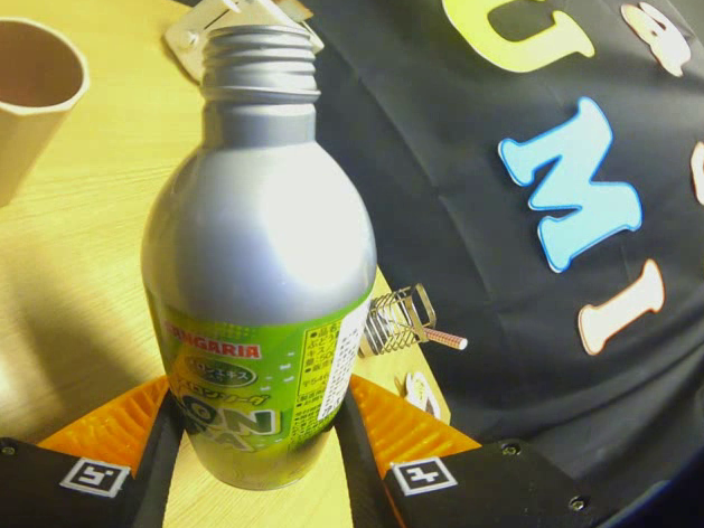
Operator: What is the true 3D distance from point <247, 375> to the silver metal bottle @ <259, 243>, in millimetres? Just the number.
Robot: 40
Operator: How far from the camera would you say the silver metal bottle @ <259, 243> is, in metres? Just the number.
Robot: 0.072
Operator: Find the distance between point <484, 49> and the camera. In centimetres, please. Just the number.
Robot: 62.3
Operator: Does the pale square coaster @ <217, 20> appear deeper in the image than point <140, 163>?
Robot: Yes.
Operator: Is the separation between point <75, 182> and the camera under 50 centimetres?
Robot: Yes.
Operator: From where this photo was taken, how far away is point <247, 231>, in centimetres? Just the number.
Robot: 7.1
